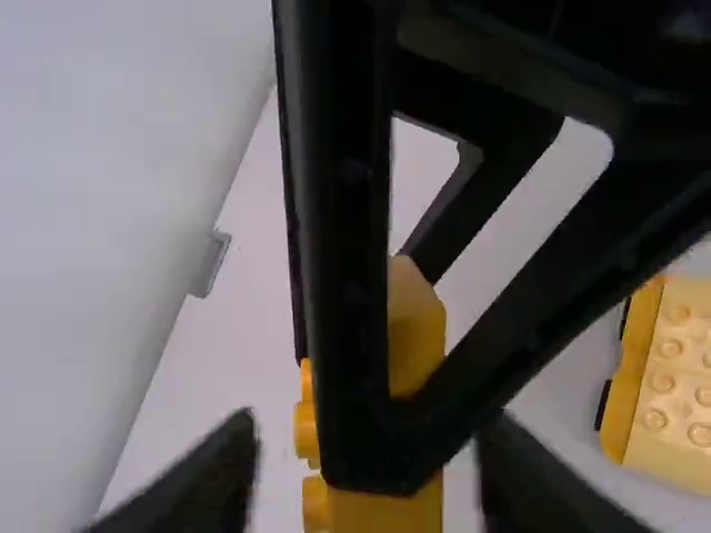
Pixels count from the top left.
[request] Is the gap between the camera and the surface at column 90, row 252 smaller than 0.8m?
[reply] yes
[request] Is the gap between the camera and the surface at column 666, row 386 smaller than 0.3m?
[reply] yes
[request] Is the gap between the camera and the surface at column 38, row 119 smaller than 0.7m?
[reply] yes
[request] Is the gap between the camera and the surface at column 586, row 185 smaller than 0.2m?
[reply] no
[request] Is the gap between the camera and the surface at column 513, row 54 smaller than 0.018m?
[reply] no
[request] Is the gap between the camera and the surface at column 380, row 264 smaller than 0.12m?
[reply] yes
